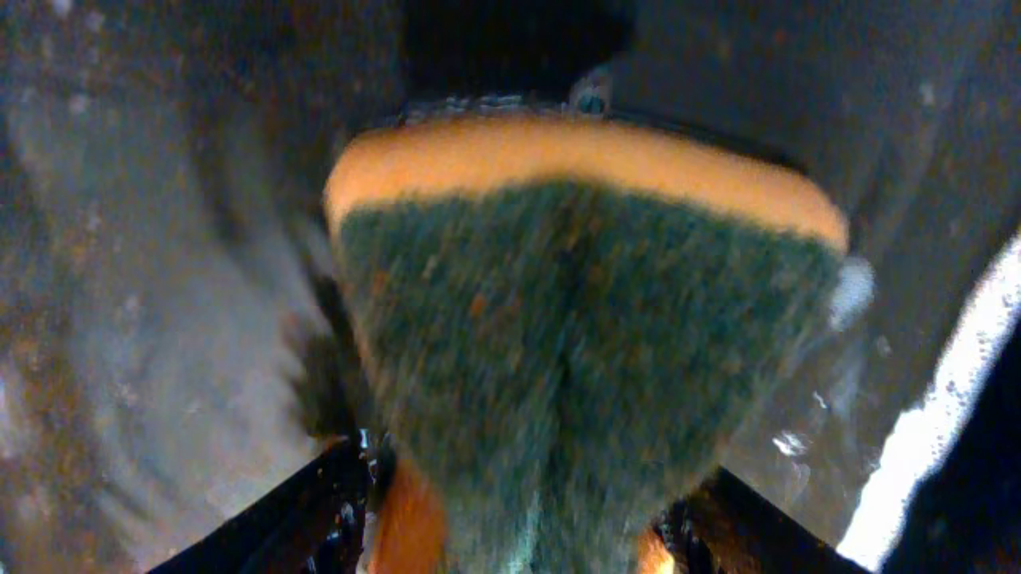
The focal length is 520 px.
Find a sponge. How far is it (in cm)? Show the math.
Pixel: (586, 262)
Opposite edges: (358, 344), (796, 344)
Size in the image = 796 - 358 = 438 px
True size: about 4.3 cm
Depth = focal length * true size / size in the image = 520 * 4.3 / 438 = 5.1 cm
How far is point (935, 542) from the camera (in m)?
0.101
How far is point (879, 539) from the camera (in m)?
0.101
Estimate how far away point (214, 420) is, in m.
0.089
